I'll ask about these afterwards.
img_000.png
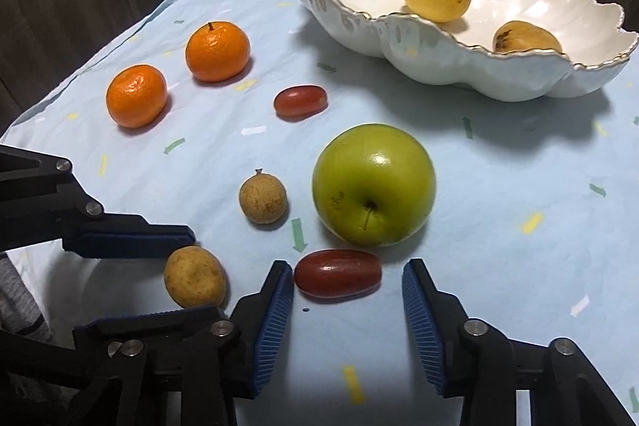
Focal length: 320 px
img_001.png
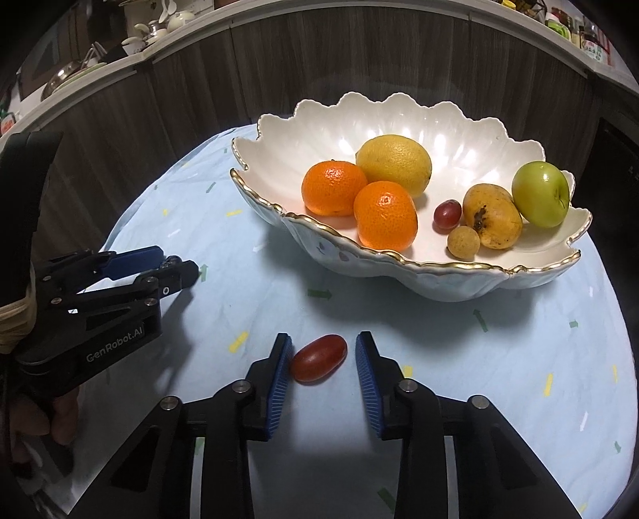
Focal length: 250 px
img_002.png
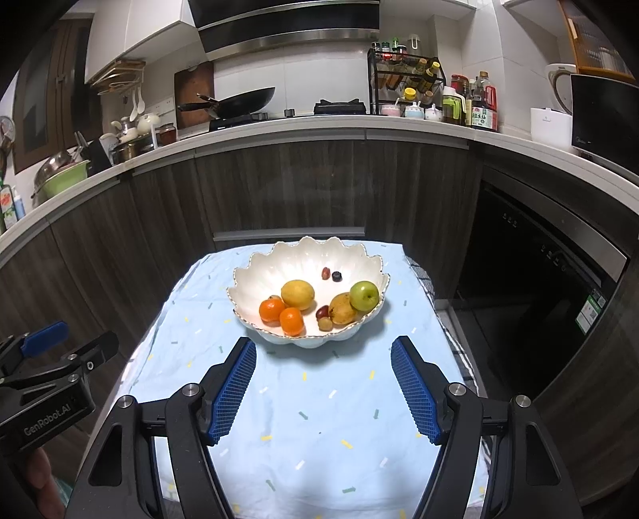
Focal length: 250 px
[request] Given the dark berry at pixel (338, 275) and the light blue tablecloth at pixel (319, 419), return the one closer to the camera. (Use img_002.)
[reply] the light blue tablecloth
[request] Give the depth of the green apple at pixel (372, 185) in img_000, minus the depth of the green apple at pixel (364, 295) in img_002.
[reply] -26.5cm
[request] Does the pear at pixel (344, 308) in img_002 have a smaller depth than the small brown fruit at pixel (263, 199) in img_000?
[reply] no
